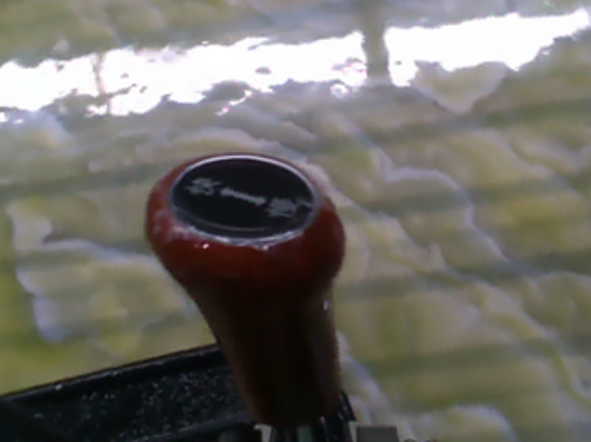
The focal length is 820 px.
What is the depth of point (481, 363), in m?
0.393
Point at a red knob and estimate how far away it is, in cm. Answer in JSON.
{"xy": [242, 223], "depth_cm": 18.3}
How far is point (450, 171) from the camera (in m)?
0.420
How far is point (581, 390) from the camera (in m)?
0.386
